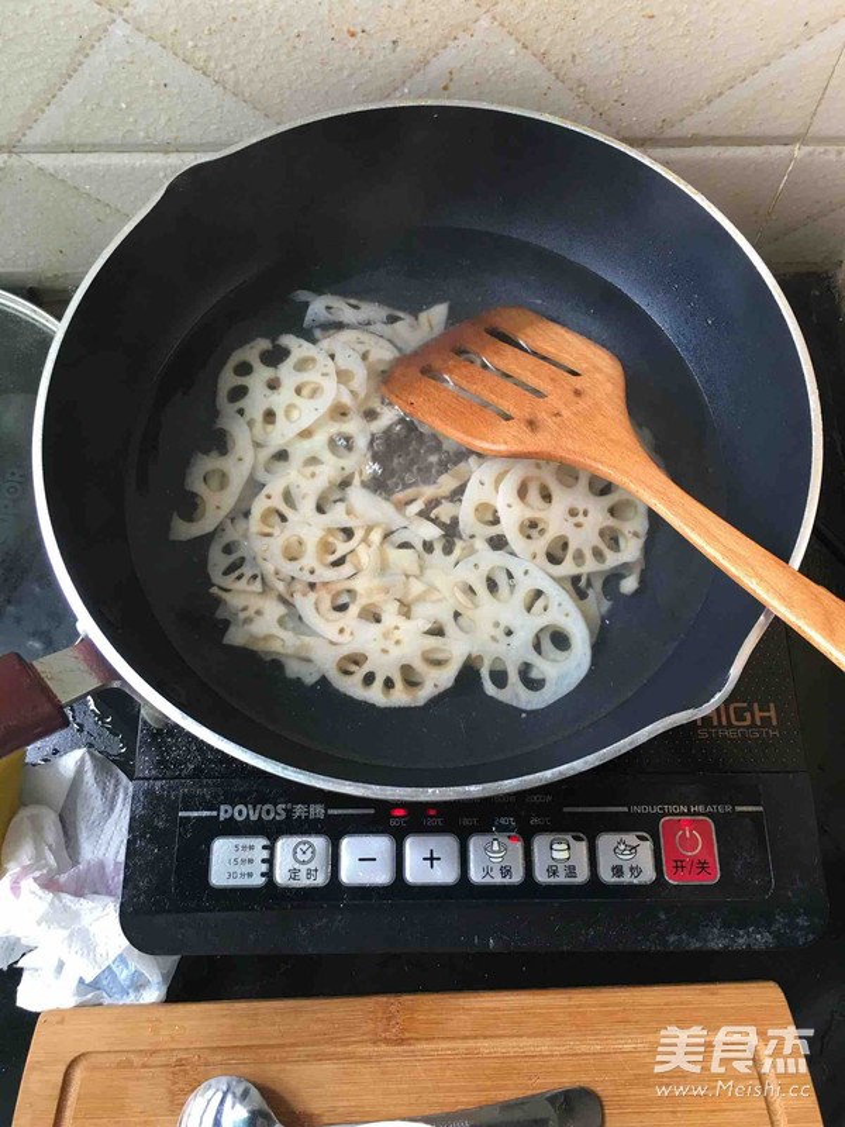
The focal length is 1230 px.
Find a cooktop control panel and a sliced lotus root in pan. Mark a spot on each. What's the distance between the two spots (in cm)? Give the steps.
Cooktop control panel: pixel (487, 855), depth ≈ 46.4 cm
Sliced lotus root in pan: pixel (520, 630), depth ≈ 49.8 cm
Difference across the image ≈ 8.5 cm
Depth difference = 49.8 − 46.4 = 3.4 cm
Distance = √(difference across the image² + depth difference²) = √(8.5² + 3.4²) = 9.2 cm
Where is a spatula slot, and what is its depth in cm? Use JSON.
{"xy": [497, 371], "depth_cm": 53.0}
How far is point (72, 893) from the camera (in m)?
0.49
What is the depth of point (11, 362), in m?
0.55
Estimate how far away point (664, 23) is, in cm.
48.1
